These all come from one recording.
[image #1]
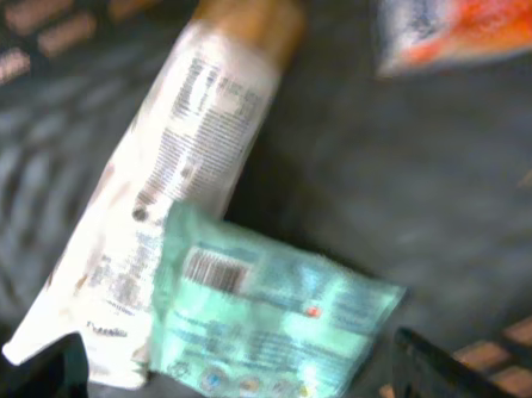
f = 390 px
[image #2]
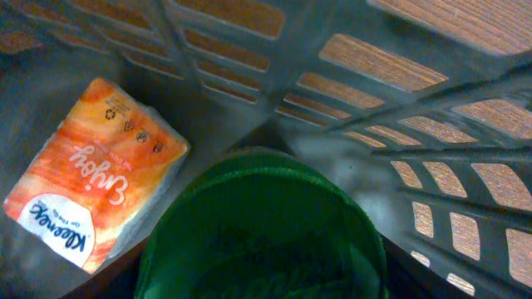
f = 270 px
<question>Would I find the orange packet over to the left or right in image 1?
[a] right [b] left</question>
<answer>a</answer>
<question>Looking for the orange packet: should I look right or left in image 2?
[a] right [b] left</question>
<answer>b</answer>
